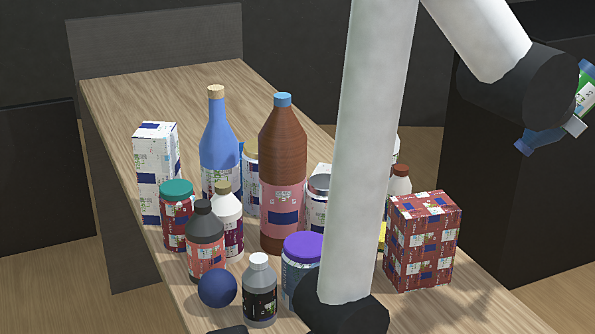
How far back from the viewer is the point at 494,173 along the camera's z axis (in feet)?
7.421

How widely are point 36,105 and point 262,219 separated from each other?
1.560 m

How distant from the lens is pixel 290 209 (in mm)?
1138

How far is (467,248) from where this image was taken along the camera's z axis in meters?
2.502

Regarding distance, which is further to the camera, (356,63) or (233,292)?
(233,292)

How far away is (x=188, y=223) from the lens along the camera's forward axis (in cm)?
107.2

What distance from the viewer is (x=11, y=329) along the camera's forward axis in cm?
223.1

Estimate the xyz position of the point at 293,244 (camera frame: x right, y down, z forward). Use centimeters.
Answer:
(-0.6, 12.6, 101.3)

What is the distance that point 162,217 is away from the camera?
1.161 meters

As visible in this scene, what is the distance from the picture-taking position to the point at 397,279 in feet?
3.571

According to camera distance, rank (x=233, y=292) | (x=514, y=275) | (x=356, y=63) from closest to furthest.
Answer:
(x=356, y=63), (x=233, y=292), (x=514, y=275)

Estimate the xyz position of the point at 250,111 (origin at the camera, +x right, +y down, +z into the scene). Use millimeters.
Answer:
(-134, -160, 1783)

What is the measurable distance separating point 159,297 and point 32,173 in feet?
2.344

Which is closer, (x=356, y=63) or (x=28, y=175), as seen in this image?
(x=356, y=63)

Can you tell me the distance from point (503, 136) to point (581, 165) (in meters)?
0.344

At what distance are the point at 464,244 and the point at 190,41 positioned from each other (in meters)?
1.333

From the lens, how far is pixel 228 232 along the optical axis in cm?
113.0

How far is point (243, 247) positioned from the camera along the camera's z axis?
118.0 cm

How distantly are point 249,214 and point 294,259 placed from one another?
1.068ft

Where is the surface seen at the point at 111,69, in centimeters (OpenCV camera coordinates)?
(-59.8, -31.2, 200.8)

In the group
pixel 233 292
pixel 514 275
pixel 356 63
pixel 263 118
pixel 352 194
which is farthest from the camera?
pixel 514 275

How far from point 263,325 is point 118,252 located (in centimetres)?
144.6

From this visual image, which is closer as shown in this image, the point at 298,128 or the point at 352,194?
the point at 352,194
